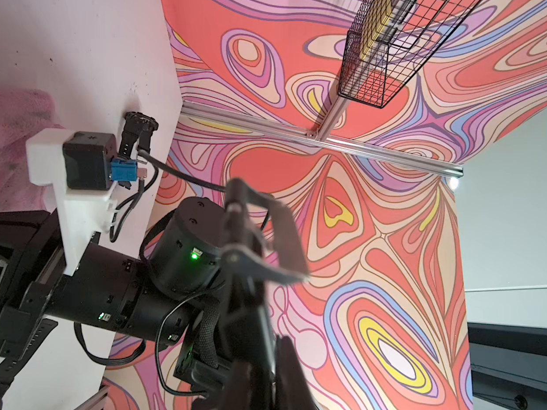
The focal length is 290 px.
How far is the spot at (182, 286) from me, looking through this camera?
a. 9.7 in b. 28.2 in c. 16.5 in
a
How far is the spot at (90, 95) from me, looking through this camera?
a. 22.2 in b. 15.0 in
b
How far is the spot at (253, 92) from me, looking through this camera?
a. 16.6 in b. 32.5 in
b
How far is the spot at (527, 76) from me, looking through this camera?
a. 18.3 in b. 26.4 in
b
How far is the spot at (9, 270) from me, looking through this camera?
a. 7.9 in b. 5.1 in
a
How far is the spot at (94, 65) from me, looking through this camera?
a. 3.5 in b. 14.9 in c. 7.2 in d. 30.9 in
b
